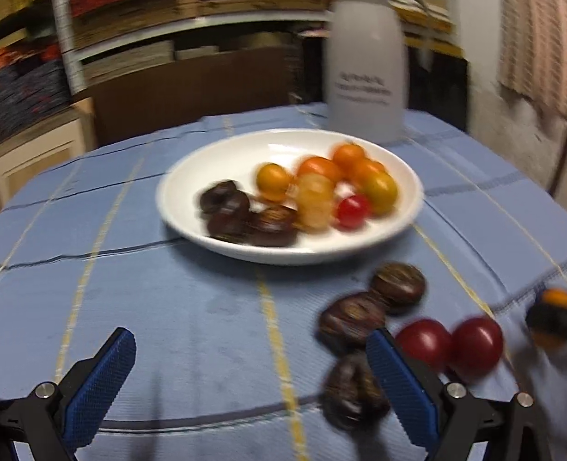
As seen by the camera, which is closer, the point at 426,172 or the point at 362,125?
the point at 426,172

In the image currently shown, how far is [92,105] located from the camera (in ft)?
2.90

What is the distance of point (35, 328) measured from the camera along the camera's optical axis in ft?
0.53

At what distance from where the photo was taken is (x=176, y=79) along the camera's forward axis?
3.173 feet

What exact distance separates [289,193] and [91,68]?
1.18m

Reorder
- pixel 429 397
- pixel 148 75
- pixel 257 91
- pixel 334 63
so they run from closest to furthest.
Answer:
pixel 429 397
pixel 334 63
pixel 148 75
pixel 257 91

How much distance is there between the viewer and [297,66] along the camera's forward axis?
108.0 cm

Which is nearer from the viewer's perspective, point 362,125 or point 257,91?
point 362,125

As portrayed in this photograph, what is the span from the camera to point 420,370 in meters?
0.08

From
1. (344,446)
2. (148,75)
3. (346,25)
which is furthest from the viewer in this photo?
(148,75)

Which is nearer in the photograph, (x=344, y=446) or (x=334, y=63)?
(x=344, y=446)

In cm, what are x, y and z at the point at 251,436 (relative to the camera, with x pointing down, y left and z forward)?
(10.6, 1.4, 11.9)

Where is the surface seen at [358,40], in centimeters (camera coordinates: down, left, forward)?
(-28.3, -12.0, 34.6)

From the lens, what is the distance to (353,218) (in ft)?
0.75

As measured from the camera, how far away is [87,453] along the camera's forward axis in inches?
3.74

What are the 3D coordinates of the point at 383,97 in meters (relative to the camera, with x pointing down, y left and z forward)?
(-0.205, -0.157, 0.386)

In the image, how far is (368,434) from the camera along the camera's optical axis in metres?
0.12

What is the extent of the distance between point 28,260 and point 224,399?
288 mm

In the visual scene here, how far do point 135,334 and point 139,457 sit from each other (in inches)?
3.47

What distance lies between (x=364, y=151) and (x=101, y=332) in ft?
1.00

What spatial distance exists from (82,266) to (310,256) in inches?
8.54

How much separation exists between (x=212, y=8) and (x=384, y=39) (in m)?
0.89

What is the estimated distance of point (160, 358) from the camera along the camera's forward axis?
0.15 m
